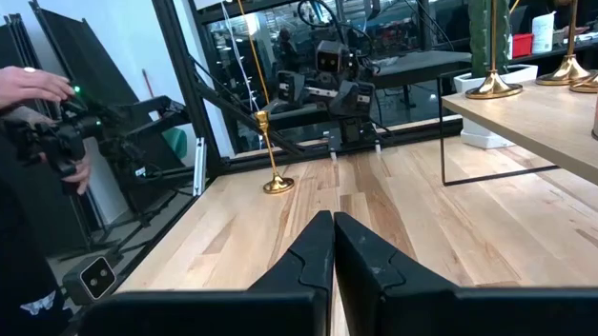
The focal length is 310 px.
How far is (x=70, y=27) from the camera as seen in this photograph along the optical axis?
2.506m

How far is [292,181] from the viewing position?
656mm

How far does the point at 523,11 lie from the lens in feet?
7.535

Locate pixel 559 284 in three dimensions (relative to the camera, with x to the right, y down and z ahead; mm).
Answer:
(246, 110, 281)

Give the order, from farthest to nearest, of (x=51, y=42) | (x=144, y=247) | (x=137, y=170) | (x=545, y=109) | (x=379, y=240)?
(x=51, y=42) → (x=137, y=170) → (x=144, y=247) → (x=545, y=109) → (x=379, y=240)

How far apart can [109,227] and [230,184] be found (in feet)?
8.716

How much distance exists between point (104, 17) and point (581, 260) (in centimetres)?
368.0

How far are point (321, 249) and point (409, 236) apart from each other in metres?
0.360

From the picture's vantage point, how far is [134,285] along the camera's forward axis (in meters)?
0.433

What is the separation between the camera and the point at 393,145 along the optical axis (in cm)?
74.2

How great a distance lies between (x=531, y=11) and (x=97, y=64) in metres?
3.536

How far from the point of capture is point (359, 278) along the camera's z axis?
7.1 cm

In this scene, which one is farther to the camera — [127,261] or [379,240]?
[127,261]

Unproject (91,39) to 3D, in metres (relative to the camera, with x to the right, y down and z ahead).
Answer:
(-1.800, -1.115, 2.717)

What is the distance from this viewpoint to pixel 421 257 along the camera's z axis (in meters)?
0.358

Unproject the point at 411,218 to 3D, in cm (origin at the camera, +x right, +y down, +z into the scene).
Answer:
(16.1, 7.2, 43.6)

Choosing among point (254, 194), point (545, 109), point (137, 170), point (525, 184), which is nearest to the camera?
point (545, 109)

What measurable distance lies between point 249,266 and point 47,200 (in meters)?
2.794

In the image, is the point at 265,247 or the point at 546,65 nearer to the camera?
the point at 265,247

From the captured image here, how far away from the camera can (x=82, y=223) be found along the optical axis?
257.8 centimetres

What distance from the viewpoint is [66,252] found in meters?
2.603

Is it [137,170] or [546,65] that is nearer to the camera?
[137,170]

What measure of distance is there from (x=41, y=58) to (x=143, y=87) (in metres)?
0.990
